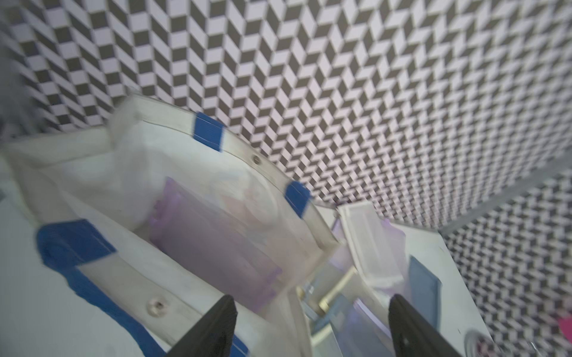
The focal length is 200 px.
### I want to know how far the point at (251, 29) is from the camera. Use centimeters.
31.2 centimeters or so.

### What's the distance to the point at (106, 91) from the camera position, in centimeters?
36.2 centimeters or so.

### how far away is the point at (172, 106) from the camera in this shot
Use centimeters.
Its depth is about 25.2 centimeters.

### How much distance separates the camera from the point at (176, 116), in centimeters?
Maybe 25.8 centimeters.

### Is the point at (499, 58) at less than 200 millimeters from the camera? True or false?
False

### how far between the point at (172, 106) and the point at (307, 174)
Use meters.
The distance is about 0.351 meters.

